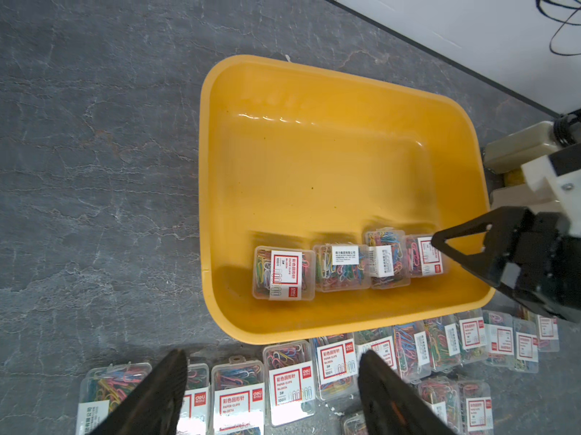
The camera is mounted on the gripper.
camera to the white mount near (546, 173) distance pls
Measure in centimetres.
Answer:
About 25.7 cm from the camera.
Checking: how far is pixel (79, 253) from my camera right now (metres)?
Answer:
I'd estimate 0.215 m.
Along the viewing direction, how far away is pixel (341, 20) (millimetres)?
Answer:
It's 385 mm away.
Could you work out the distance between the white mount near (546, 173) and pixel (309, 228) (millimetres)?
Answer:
~236 mm
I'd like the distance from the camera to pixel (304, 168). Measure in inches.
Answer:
About 12.3 in from the camera.
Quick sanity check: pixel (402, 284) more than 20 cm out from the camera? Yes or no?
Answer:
yes
